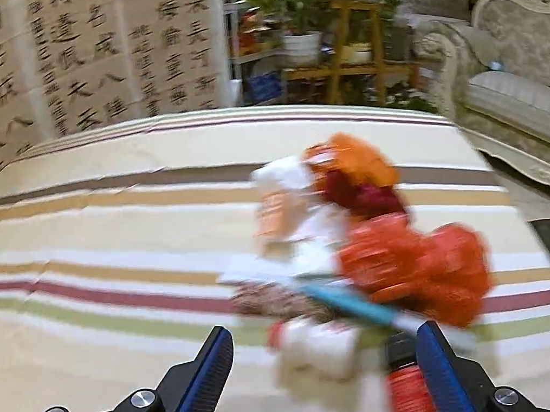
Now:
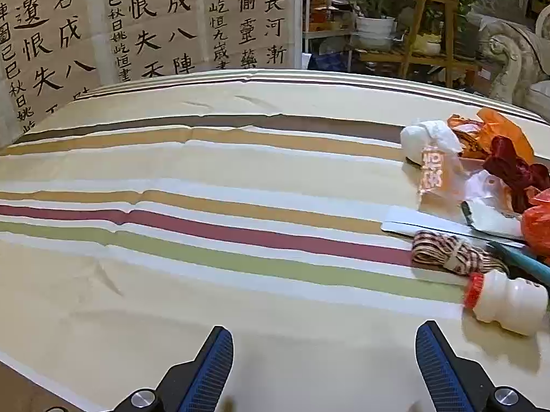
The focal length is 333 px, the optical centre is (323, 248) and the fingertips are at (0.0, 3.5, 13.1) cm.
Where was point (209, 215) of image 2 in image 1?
[89, 280]
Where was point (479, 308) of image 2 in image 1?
[283, 355]
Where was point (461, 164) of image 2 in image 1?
[305, 200]
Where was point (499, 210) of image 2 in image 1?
[330, 247]
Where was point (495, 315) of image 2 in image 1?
[296, 362]
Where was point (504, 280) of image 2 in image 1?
[300, 329]
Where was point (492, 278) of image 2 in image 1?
[288, 327]
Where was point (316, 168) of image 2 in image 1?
[181, 222]
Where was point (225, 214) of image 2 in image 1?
[100, 278]
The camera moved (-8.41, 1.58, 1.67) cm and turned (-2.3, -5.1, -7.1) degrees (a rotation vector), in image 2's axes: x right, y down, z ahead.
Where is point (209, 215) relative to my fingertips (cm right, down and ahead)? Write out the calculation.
Same point in image 1: (89, 280)
Lens distortion: too large to triangulate
Estimated depth ≈ 19.8 cm
Right of the camera ≈ -7.1 cm
Down from the camera ≈ -2.1 cm
Offset = (right, down, depth) − fingertips = (-7.1, -2.1, 19.8) − (0.0, 3.5, 13.1) = (-7.1, -5.6, 6.7) cm
Between the fingers? no
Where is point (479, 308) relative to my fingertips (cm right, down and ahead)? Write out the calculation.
Same point in image 1: (283, 355)
Lens distortion: too large to triangulate
Estimated depth ≈ 13.9 cm
Right of the camera ≈ 7.2 cm
Down from the camera ≈ 2.8 cm
Offset = (right, down, depth) − fingertips = (7.2, 2.8, 13.9) − (0.0, 3.5, 13.1) = (7.2, -0.7, 0.8) cm
Between the fingers? no
